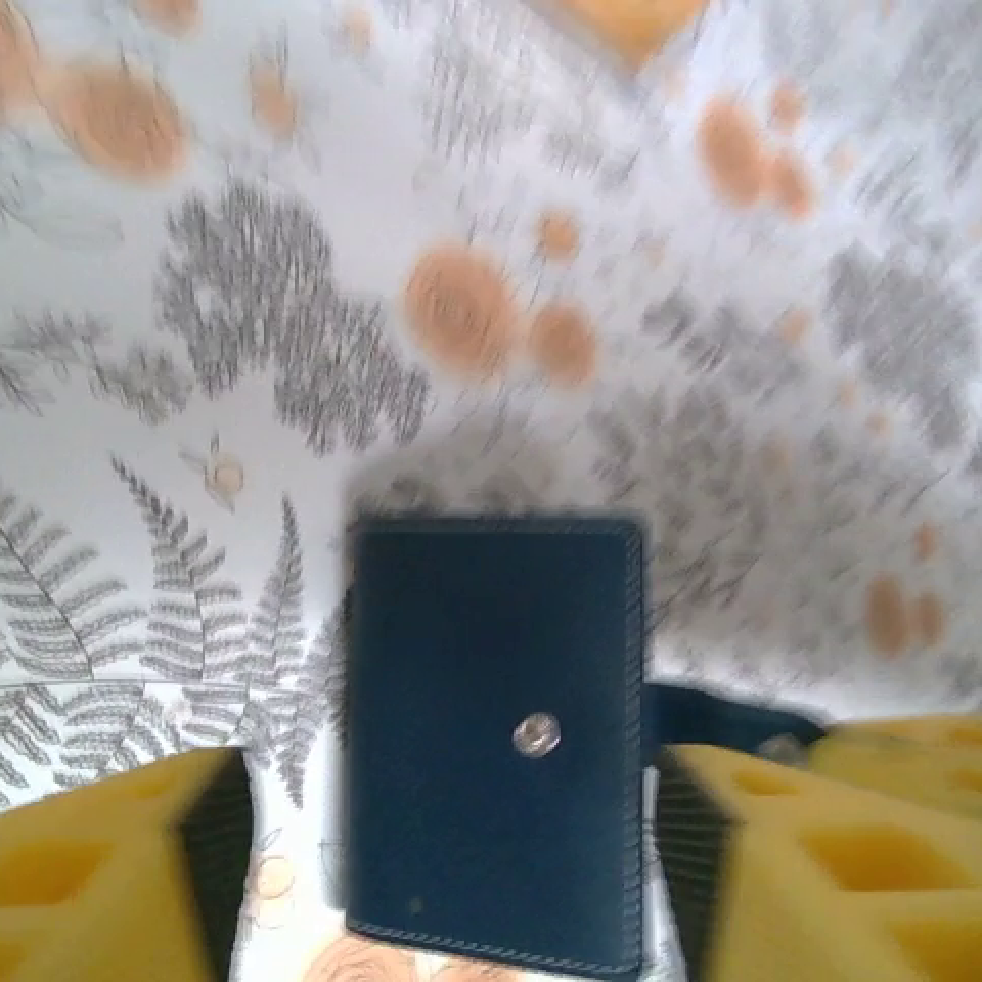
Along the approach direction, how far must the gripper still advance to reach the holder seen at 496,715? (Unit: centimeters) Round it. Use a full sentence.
The approach depth from the fingertips to the holder seen at 496,715 is about 8 centimeters.
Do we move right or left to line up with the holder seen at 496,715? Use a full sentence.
To center on the holder seen at 496,715, the arm must translate right.
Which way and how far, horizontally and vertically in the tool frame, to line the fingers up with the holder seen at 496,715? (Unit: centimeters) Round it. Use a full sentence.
The sideways and vertical offset from the gripper's axis to the holder seen at 496,715 is 1 centimeter right and 6 centimeters down.
